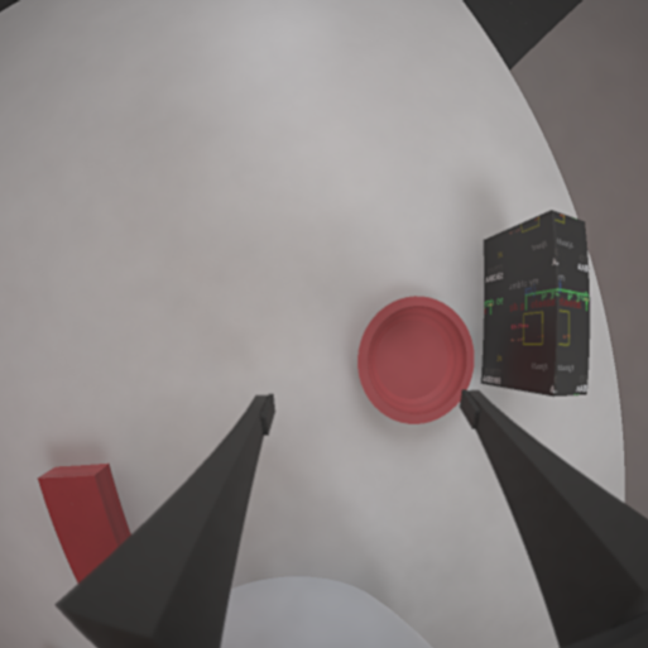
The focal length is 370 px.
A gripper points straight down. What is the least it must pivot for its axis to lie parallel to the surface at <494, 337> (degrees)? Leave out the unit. 0
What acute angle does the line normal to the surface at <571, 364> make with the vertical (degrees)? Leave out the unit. 0
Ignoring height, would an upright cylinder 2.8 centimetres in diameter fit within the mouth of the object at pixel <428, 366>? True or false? True.
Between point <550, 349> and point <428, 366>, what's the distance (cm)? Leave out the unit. 6.2
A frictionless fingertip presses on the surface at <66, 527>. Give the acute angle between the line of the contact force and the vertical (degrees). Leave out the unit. 0
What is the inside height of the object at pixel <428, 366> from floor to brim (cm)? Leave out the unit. 0.8
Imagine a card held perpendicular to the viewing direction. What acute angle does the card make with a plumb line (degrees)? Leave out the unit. 81
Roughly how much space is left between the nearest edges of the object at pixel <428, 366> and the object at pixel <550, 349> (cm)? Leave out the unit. 1.1
